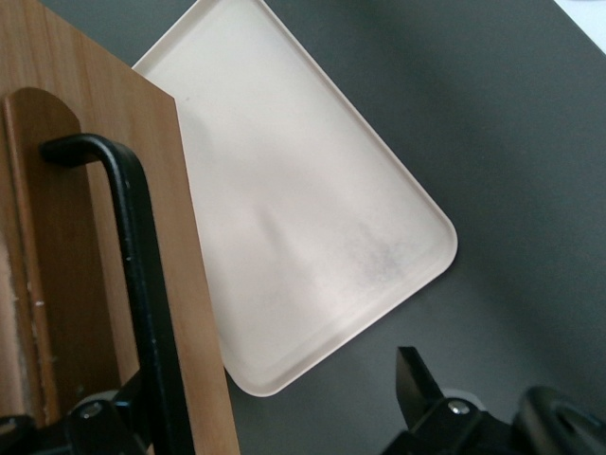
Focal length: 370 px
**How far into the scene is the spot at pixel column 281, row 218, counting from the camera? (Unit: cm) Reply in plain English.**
Seen from the camera, the spot at pixel column 281, row 218 lies at a depth of 38.3 centimetres.

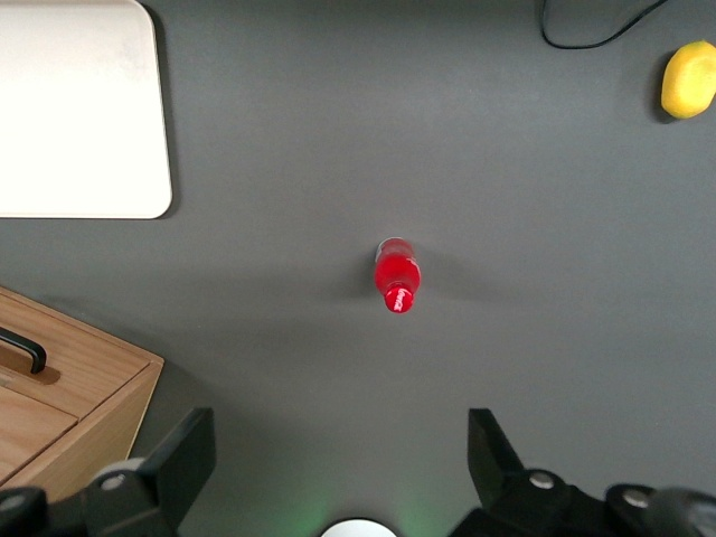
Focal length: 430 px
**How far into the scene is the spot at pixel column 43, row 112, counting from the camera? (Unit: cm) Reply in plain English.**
Seen from the camera, the spot at pixel column 43, row 112 lies at a depth of 56.2 centimetres.

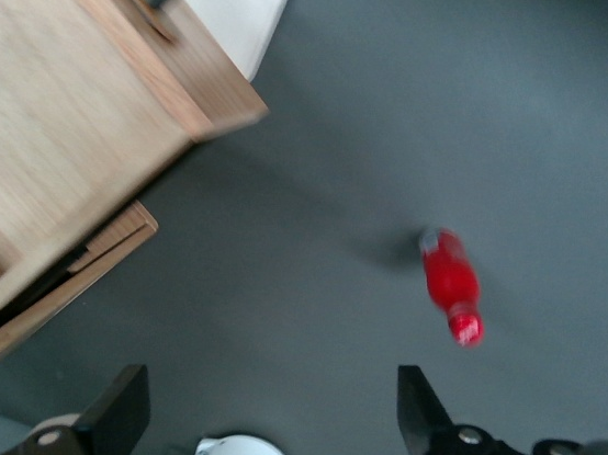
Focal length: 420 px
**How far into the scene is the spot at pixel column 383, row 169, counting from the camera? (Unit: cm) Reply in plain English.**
Seen from the camera, the spot at pixel column 383, row 169 lies at a depth of 52.2 centimetres.

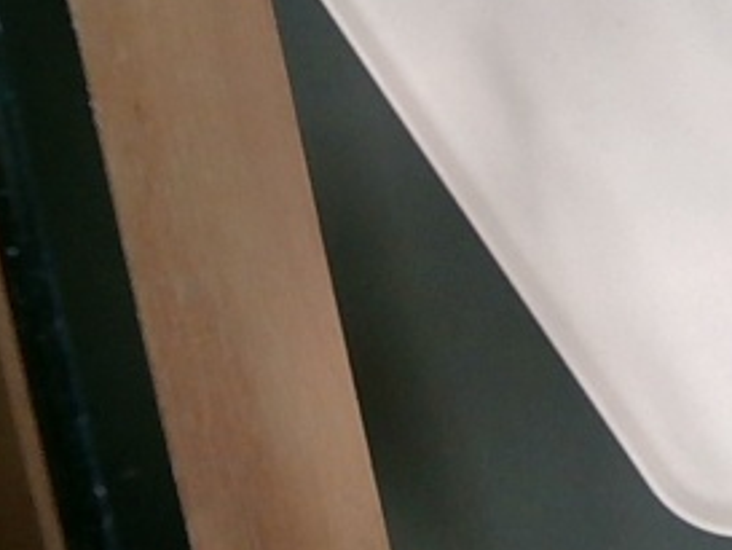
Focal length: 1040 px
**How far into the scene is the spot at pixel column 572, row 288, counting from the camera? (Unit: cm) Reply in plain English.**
Seen from the camera, the spot at pixel column 572, row 288 lies at a depth of 37.2 centimetres.

